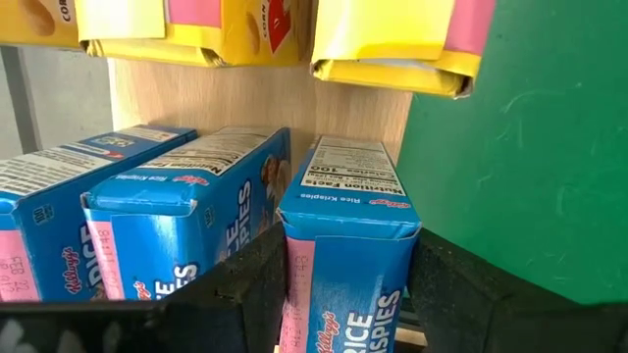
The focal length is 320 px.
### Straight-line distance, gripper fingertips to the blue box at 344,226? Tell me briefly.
From the fingertips, the distance to the blue box at 344,226 comes to 0.023 m.

